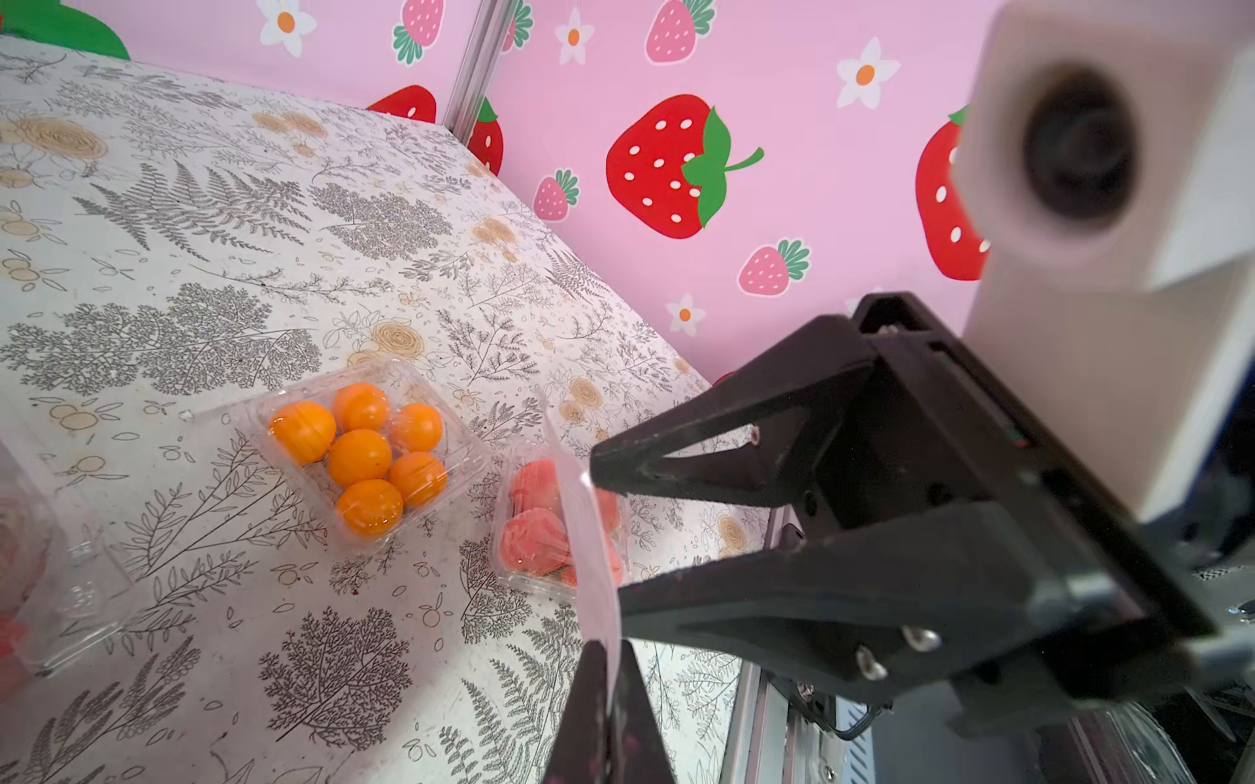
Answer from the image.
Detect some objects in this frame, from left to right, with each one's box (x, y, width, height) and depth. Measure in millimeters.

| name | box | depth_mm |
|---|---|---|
| clear plastic container | [233, 359, 257, 188] | 317 |
| orange ball | [269, 401, 67, 65] | 244 |
| orange ball | [326, 429, 66, 58] | 243 |
| orange ball | [332, 382, 58, 49] | 266 |
| orange ball | [337, 479, 66, 58] | 225 |
| orange ball | [388, 451, 60, 57] | 251 |
| orange ball | [389, 404, 55, 48] | 263 |
| clear plastic container | [490, 442, 140, 159] | 252 |
| pink fruit | [499, 508, 72, 67] | 258 |
| pink fruit | [533, 169, 46, 53] | 721 |
| pink fruit | [738, 239, 72, 58] | 610 |

